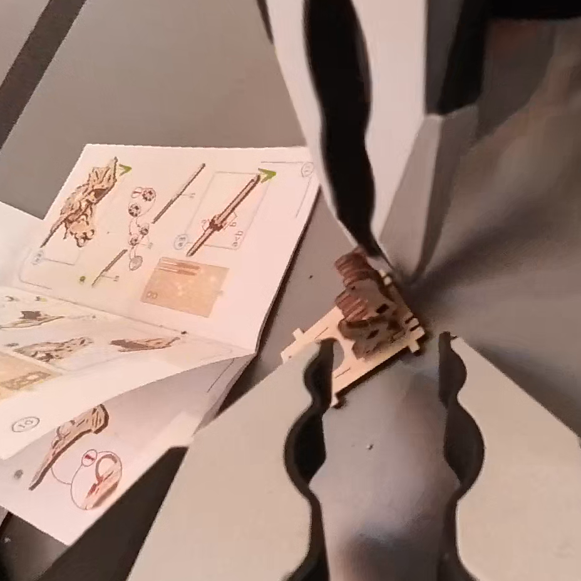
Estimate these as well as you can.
What is the depth value of the spot at pixel [21, 194]? 34.6 cm
depth of the spot at pixel [379, 0] 11.5 cm
From where this photo was taken, how far away is the spot at pixel [332, 473]? 15.7 cm
From this vantage point, how far off is the spot at pixel [458, 39]? 10.3 cm
Range to the spot at pixel [297, 270]? 20.5 cm
depth from camera for the spot at pixel [571, 255] 14.5 cm
Compute the norm of the vector from the spot at pixel [297, 270] to the spot at pixel [21, 194]. 21.3 cm
Say the depth of the spot at pixel [315, 277]. 19.8 cm
